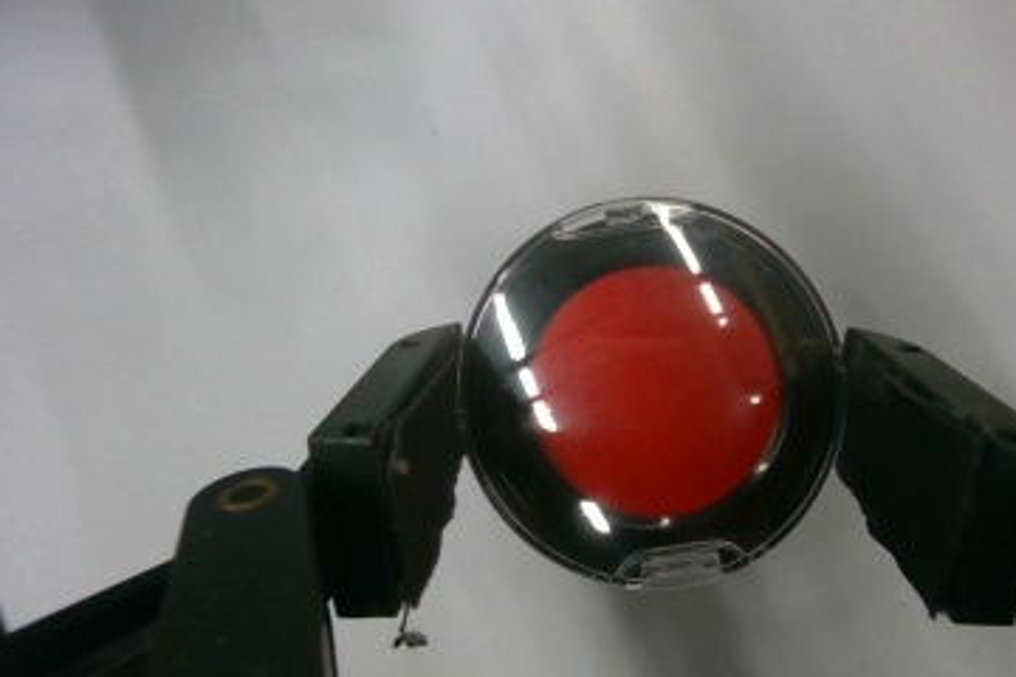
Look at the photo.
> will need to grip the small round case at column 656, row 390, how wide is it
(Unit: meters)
Just about 0.051 meters.
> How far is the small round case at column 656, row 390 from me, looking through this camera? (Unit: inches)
Looks like 3.3 inches.
